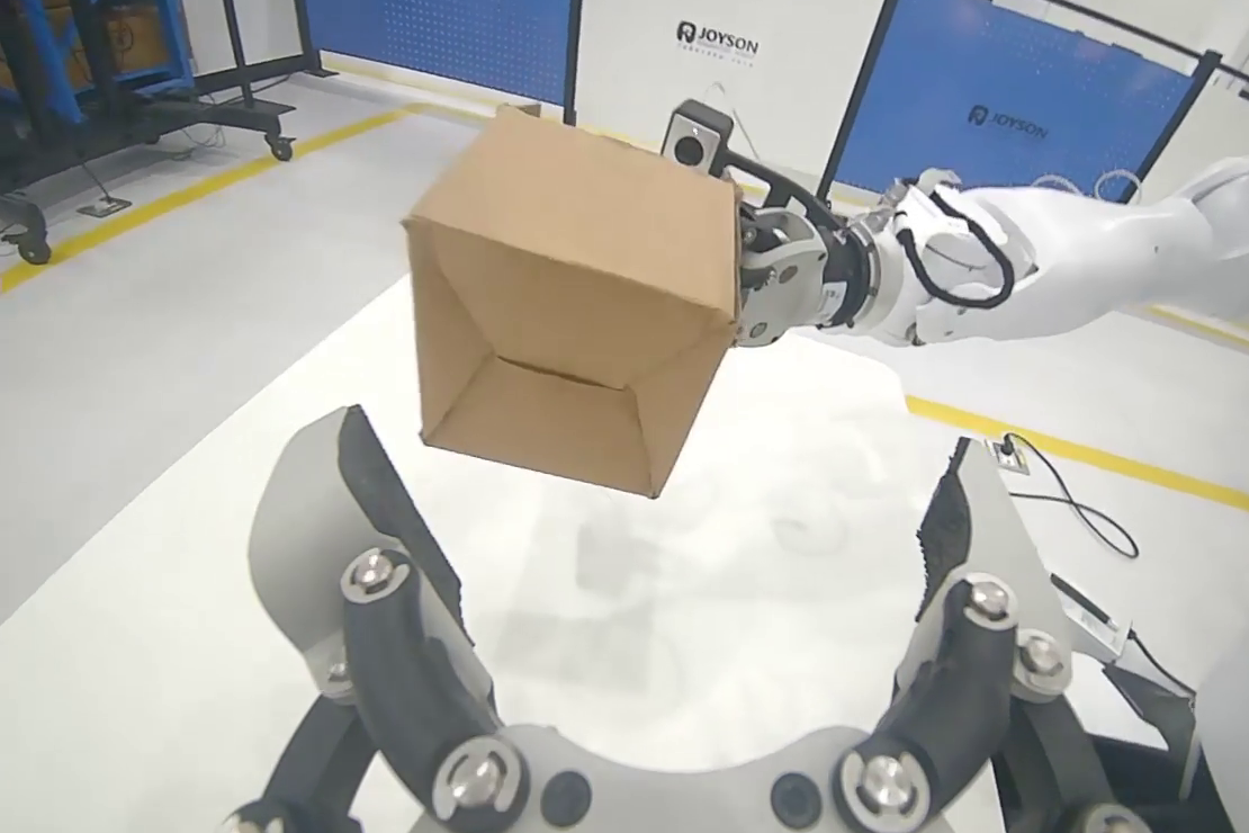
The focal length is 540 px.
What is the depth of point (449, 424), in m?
0.160
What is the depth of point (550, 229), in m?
0.124
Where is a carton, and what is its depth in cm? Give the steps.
Position in the image: (576, 269)
Edges: (409, 262), (733, 343)
Size in the image = sqrt((733 - 409)**2 + (343 - 262)**2) = 334 px
True size ~ 7.7 cm
Distance = focal length * true size / size in the image = 540 * 7.7 / 334 = 12.4 cm
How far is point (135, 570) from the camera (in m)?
0.303
